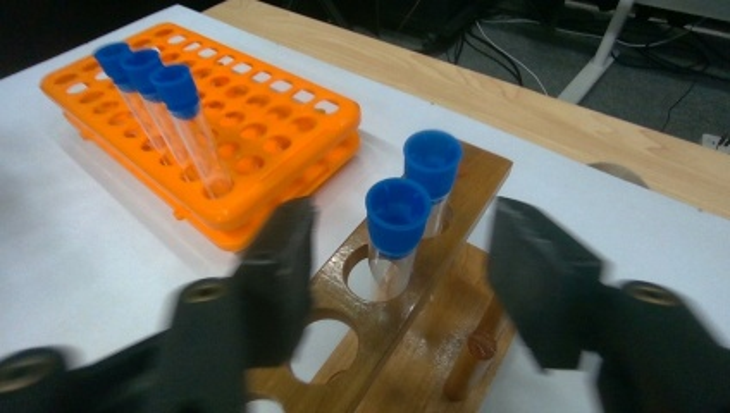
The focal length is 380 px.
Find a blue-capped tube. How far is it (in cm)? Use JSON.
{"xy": [171, 78], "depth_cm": 15.6}
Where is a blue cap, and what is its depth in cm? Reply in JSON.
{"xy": [396, 198], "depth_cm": 9.6}
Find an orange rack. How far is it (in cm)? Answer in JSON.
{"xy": [283, 121], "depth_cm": 24.2}
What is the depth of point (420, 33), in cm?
152.6
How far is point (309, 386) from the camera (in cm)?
10.4
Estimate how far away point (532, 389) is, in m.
0.18
